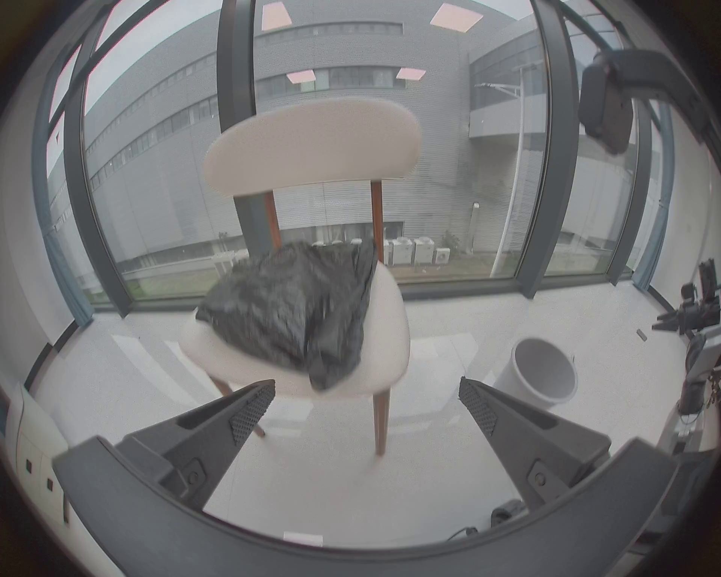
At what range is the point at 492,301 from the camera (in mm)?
972

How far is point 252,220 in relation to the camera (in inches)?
26.25

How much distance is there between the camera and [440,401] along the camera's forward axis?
564 mm

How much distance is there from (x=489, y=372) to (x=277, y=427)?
2.525ft

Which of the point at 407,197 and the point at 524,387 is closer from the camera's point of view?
the point at 524,387

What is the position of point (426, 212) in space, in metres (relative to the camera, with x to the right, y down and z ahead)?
(0.307, -0.367, 0.855)

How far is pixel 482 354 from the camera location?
0.70m

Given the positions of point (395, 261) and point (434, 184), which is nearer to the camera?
point (434, 184)

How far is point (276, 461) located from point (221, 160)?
778mm

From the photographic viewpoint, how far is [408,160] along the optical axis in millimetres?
340

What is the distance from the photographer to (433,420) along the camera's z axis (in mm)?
515

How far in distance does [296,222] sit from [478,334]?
971mm

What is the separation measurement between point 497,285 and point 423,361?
72.3 centimetres

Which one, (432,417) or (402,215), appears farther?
(402,215)

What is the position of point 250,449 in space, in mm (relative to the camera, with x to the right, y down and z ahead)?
(-331, 475, 434)

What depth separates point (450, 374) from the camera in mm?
644

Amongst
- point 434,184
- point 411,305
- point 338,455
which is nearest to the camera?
point 338,455

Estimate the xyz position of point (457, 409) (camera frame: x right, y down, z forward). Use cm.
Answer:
(31.5, 38.6, 53.5)

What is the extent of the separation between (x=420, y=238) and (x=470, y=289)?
0.41 metres

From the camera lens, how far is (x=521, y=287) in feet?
3.29

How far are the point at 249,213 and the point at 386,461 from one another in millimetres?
929

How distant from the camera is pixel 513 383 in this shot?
1.237 ft

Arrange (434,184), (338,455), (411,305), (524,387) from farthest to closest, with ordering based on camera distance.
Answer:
1. (411,305)
2. (434,184)
3. (338,455)
4. (524,387)
